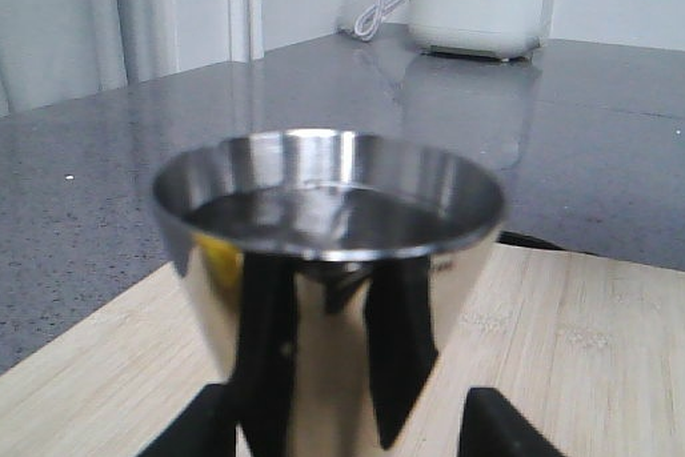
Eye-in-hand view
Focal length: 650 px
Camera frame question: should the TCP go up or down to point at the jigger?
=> up
